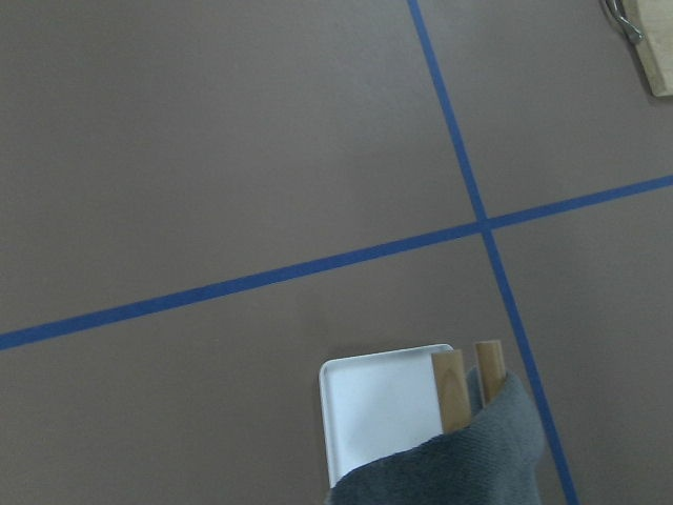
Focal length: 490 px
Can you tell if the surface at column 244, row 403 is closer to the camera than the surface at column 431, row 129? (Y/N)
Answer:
Y
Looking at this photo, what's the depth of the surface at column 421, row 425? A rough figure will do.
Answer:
361 mm
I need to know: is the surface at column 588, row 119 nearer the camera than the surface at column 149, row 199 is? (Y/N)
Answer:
N
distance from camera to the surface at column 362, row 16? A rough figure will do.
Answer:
427 mm
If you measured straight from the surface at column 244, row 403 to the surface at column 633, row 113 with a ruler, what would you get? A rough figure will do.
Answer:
457 mm
